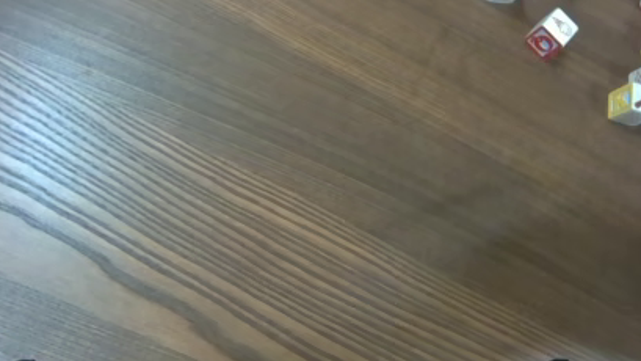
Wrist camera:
Distance of point column 43, row 46 from the lens? Write numbers in words.

Forty centimetres

I'm checking: point column 246, row 253 further than 27 centimetres from the camera? True or false?

True

Range to point column 61, row 55? Write numbers in words.

Forty centimetres

camera to point column 350, row 286 distance pls
Write numbers in words.

Forty-two centimetres

Give the depth of point column 137, row 143 relative to the camera. Write numbers in words.

Forty centimetres

Distance from point column 249, row 153 to point column 137, row 143? Write numbers in words.

Nine centimetres

Based on this photo, what's the distance between point column 350, row 286 and point column 43, row 46? Write numbers in words.

Thirty-one centimetres

